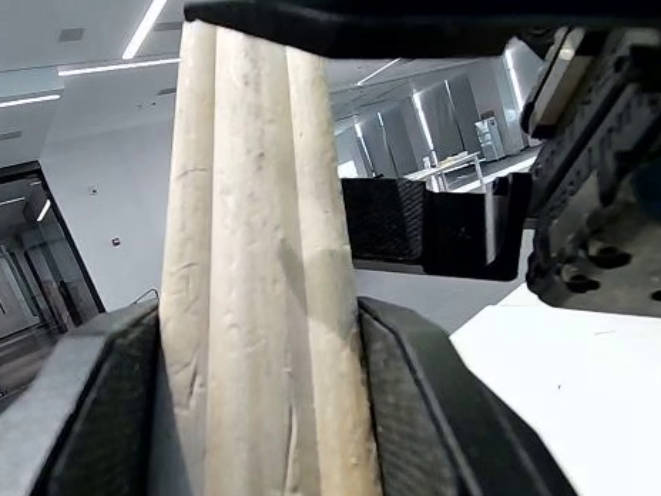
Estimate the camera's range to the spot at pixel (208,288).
0.086 metres
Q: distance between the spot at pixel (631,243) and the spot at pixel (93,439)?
0.103 metres
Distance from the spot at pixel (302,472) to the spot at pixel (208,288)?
0.040 metres
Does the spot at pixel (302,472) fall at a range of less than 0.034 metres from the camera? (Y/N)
N
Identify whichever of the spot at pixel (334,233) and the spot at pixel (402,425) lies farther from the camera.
the spot at pixel (334,233)
